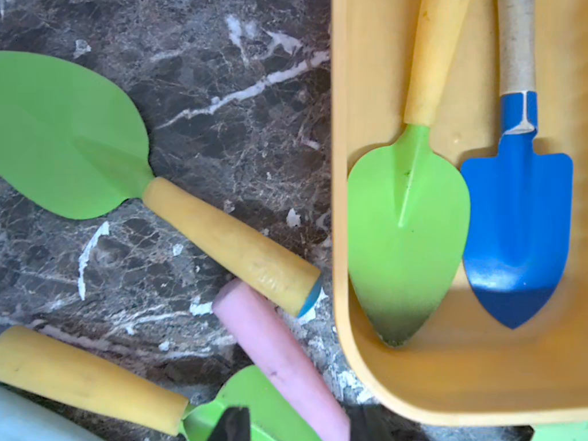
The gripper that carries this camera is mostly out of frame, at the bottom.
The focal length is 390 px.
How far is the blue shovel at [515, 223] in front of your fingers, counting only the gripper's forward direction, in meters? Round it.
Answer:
0.13 meters.
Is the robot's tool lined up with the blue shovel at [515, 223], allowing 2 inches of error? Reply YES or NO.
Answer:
NO.
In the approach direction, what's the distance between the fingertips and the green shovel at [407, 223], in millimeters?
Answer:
128 millimeters.
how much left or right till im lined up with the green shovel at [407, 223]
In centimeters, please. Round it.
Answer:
Right by 6 centimeters.
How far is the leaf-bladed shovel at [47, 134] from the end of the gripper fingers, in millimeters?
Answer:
190 millimeters.
